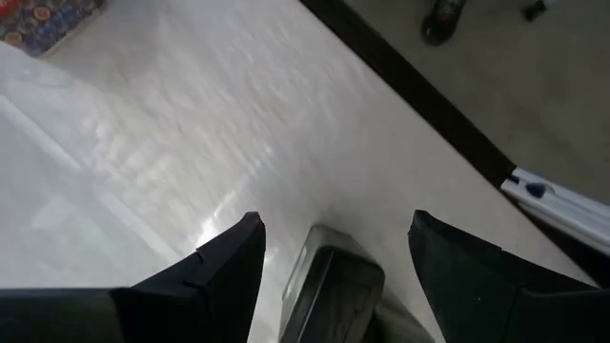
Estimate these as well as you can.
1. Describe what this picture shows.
Two black gripper jaws are over a pale, shiny tabletop with a shiny dark and grey object between them, a colourful patterned item in one corner and the floor visible past the table's dark edge.
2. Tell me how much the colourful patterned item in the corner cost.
can't tell from the photo
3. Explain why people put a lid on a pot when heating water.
A lid keeps the heat and steam in, so the water boils sooner.
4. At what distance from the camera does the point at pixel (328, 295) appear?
roughly 0.135 m
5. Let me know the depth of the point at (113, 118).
roughly 0.216 m
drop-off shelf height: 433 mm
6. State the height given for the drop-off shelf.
The drop-off shelf height is 433 mm.
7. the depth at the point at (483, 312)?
roughly 0.067 m
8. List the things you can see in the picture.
white tabletop, black gripper jaws, shiny grey-black object, colourful patterned item, white bar
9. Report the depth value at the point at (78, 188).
roughly 0.212 m
